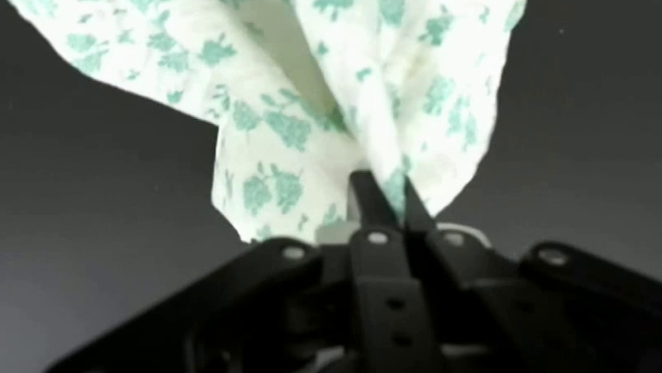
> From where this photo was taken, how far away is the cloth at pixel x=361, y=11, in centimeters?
Approximately 16.2 cm.
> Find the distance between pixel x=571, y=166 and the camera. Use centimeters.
Roughly 31.9 cm.
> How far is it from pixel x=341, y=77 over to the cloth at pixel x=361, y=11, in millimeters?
About 19 mm apart.
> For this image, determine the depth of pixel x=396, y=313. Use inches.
Estimated at 3.9 in.
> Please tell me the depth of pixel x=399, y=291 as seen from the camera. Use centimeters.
Maybe 10.5 cm.
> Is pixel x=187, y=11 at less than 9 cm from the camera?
No.
